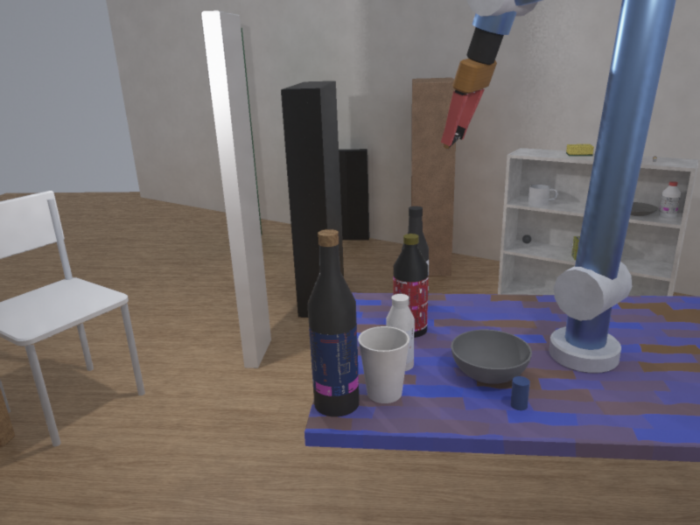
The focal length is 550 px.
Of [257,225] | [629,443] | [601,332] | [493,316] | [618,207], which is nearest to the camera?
[629,443]

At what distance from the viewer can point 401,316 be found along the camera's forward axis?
0.976 metres

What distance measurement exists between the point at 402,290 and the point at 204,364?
68.59 inches

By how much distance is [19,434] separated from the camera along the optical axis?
214.9 centimetres

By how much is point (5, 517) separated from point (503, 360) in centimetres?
169.3

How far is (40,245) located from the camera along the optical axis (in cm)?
228.4

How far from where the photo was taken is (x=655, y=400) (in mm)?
904

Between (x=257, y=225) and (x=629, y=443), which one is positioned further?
(x=257, y=225)

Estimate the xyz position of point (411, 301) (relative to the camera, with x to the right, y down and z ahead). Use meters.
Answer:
(0.123, 0.077, 1.095)

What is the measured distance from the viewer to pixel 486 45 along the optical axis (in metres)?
1.012

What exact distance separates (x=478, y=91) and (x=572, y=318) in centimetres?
48.3

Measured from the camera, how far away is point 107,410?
7.457 feet

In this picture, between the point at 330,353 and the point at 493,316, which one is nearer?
the point at 330,353

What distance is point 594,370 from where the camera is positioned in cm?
97.7

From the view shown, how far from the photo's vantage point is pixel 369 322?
1195 mm

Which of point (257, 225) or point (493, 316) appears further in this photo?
point (257, 225)

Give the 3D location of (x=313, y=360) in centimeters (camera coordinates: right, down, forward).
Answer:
(-5.8, 15.5, 87.4)

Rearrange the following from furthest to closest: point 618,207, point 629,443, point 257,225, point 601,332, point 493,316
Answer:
point 257,225 → point 493,316 → point 601,332 → point 618,207 → point 629,443

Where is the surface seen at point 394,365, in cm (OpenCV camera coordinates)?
(7.1, 16.6, 88.7)

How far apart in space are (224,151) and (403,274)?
133.7cm

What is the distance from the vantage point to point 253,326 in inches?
96.72

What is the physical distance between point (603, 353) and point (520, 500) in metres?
0.983

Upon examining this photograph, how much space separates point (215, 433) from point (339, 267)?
1521 mm
